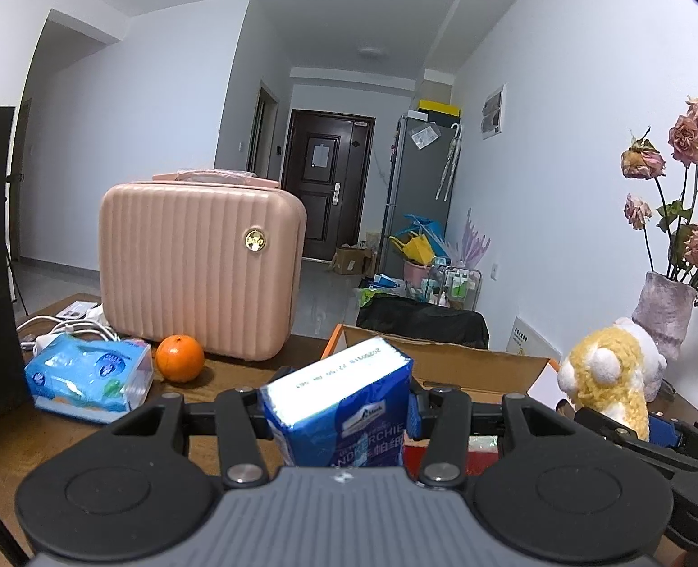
Depth ordering question: the blue tissue pack at column 342, row 414 in front of the plush toy at column 610, row 378 relative to the camera?
Yep
Say the depth of the pink suitcase at column 200, row 272. Use mm. No need to be exact.
404
How far away from the viewer does the open cardboard box at column 441, row 365 sit? Use mm. No need to be exact.
456
What's the distance to the orange at column 180, row 358 from the camera position? Use mm. No need to be exact.
358
Report the depth value at the soft tissue packet at column 88, row 378. Use mm. No need to be exact.
254
I'm trying to figure out if the surface at column 364, row 162 or the wooden table at column 239, row 374 is closer to the camera. Which?
wooden table at column 239, row 374
